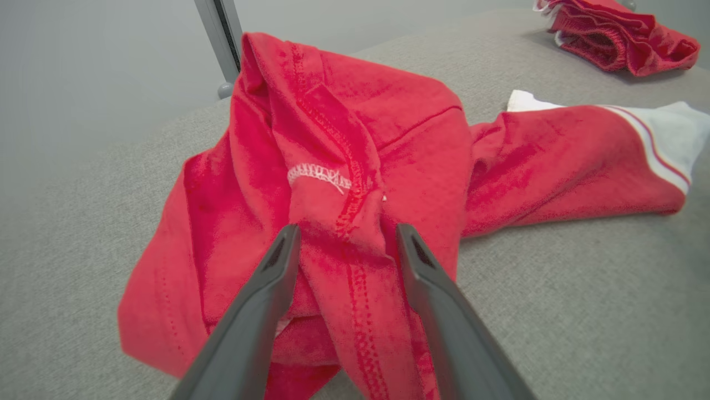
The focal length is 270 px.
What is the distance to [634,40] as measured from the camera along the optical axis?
263 millimetres

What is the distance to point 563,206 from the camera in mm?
171

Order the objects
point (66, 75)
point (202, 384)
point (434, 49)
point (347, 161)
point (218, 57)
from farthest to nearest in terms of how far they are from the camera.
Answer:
point (218, 57) → point (66, 75) → point (434, 49) → point (347, 161) → point (202, 384)

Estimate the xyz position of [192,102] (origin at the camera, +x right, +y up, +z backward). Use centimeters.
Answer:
(-34.2, 22.6, -55.7)

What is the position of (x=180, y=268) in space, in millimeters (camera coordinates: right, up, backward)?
(-73, -24, -110)

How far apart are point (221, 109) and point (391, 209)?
261 millimetres

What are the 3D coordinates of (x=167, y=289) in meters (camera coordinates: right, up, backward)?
(-0.075, -0.031, -0.105)

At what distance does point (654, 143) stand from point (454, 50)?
0.821 ft

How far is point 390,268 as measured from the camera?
0.328 feet

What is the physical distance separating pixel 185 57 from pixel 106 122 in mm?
193

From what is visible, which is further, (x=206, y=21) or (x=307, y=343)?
(x=206, y=21)

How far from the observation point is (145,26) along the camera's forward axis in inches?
17.19

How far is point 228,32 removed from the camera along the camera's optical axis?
0.51 m

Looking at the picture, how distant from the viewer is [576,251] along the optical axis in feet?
0.55

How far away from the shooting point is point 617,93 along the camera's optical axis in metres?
0.28

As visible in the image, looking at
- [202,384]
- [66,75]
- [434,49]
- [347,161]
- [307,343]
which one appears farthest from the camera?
[66,75]

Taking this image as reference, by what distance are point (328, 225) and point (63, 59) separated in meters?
0.60

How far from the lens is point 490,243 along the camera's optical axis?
0.556 ft

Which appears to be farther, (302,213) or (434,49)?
(434,49)

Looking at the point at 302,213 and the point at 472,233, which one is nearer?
the point at 302,213

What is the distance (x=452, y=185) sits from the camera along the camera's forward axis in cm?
12.4

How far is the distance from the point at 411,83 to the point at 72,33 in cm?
56.5
